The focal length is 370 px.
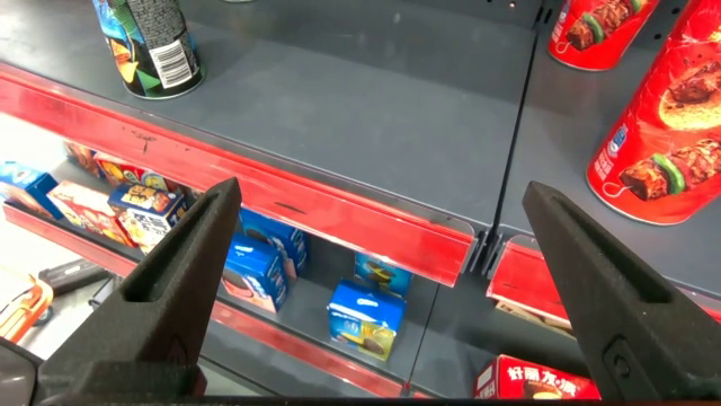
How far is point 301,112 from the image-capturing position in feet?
0.994

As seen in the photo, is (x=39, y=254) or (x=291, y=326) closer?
(x=291, y=326)

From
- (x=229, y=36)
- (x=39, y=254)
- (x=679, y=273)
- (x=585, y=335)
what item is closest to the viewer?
(x=585, y=335)

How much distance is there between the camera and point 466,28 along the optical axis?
40.0cm

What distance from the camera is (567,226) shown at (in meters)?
0.097

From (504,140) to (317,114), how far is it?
14.9cm

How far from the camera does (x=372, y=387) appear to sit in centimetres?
58.8

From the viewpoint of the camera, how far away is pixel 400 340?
60.7cm

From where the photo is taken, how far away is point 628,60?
35.8 cm

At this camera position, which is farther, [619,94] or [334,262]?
[334,262]

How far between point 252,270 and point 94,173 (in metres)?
0.458

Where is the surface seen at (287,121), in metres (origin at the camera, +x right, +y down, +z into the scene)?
(-0.057, -0.065, 0.295)

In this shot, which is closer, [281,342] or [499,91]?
[499,91]

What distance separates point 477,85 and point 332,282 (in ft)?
1.452

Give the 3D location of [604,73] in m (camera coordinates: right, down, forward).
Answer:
(0.230, -0.121, 0.343)

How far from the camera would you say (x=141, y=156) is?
1.011 feet

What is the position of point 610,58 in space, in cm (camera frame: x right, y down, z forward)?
(23.1, -13.3, 33.6)

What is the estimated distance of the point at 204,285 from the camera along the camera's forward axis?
0.092 meters

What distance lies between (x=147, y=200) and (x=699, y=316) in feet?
2.126

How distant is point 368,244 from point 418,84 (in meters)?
0.160

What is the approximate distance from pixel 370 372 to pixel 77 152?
0.709 meters

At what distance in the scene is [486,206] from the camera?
241mm

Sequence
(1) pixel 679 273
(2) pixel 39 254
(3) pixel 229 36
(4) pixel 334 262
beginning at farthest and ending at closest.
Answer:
(2) pixel 39 254 → (4) pixel 334 262 → (3) pixel 229 36 → (1) pixel 679 273
